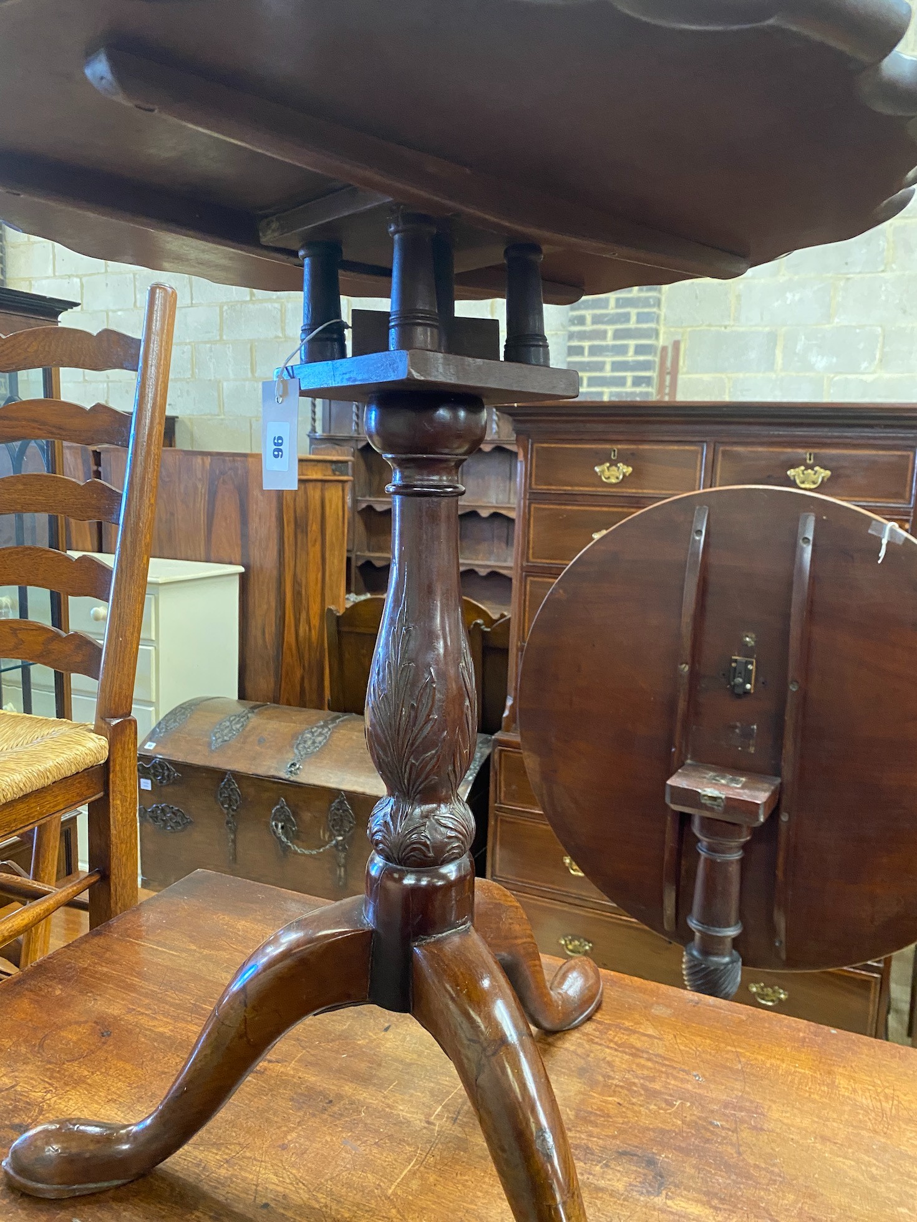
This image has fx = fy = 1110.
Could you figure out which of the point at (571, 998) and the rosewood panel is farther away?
the rosewood panel

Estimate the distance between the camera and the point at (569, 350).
351.9 centimeters

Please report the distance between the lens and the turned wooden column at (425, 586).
76.6 centimeters

